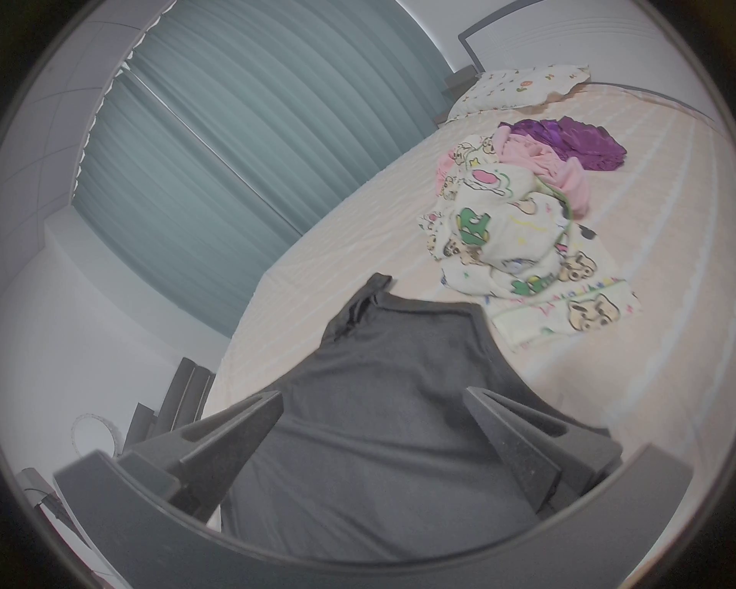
- additional distance the surface at 480,133 beyond the surface at 457,251: 10.7 inches
- distance camera to the surface at 430,464: 5.4 inches
- the surface at 299,308 compared to the surface at 408,316, nearer: the surface at 408,316
- real distance the surface at 299,308 to the surface at 430,464: 18.2 inches
